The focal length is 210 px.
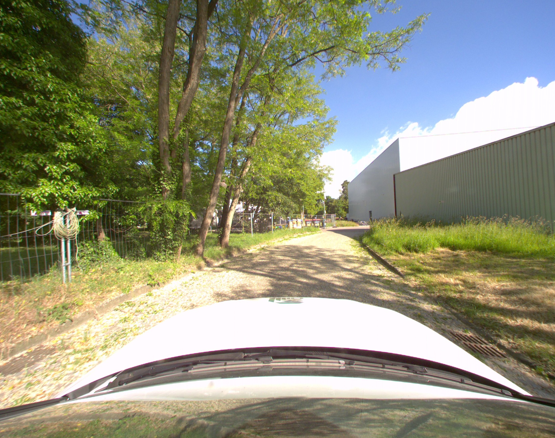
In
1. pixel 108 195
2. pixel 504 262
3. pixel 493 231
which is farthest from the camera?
pixel 493 231

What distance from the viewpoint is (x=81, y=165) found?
4.89 m

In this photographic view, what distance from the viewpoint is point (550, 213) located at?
7.57 meters

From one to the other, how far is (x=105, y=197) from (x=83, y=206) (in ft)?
1.95

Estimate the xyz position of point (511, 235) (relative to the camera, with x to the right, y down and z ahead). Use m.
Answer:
(7.92, 0.55, 6.99)

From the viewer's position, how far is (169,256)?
6.41 meters

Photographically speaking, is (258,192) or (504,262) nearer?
(504,262)

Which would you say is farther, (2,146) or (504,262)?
(504,262)

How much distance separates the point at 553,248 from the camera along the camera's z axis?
5.69 meters

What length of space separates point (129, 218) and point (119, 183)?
1.33 meters

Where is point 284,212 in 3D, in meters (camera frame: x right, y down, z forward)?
(0.68, -0.54, 19.22)

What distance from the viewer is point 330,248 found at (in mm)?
10786

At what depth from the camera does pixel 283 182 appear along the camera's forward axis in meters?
19.9

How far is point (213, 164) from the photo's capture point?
27.2 feet

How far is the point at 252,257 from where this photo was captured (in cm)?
901

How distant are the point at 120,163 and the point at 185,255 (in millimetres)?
3537

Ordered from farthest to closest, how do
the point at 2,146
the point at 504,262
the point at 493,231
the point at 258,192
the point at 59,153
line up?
the point at 258,192
the point at 493,231
the point at 504,262
the point at 59,153
the point at 2,146

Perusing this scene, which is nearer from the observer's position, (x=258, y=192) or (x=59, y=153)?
(x=59, y=153)

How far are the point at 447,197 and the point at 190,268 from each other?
602 inches

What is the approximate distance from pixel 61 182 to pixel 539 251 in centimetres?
1161

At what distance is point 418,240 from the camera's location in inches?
310

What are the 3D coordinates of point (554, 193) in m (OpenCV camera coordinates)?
(10.00, -0.91, 7.40)

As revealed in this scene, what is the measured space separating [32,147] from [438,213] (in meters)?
18.5
